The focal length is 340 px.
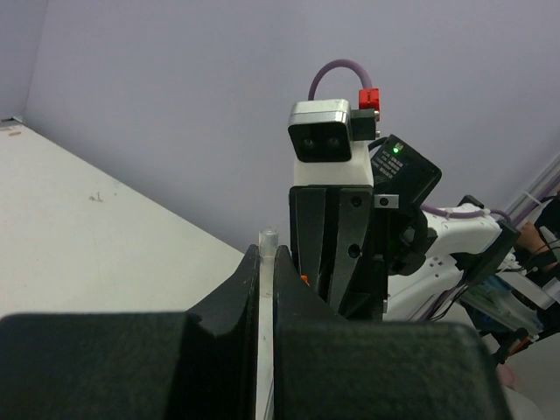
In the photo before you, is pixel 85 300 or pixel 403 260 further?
pixel 85 300

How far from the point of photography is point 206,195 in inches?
31.25

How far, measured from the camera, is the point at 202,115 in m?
0.728

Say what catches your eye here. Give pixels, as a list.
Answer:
- clear marker cap [268, 241]

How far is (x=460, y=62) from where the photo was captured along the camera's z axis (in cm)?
61.5

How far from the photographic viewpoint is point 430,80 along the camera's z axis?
63.5 centimetres

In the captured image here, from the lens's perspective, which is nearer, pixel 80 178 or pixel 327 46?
pixel 327 46

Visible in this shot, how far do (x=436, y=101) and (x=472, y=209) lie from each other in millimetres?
251

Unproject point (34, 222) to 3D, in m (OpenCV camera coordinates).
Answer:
(-0.406, 0.016, 0.546)

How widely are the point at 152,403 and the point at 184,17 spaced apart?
76.9 cm

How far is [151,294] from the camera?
55.1cm

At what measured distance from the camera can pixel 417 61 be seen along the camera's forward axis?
2.055 feet

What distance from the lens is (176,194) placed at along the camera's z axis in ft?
2.636

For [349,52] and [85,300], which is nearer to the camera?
[85,300]

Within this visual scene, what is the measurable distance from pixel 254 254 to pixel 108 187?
2.281 feet

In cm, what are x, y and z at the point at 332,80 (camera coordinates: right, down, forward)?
(9.2, -25.7, 66.0)

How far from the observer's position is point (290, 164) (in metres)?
0.739

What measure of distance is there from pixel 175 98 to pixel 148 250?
328 mm
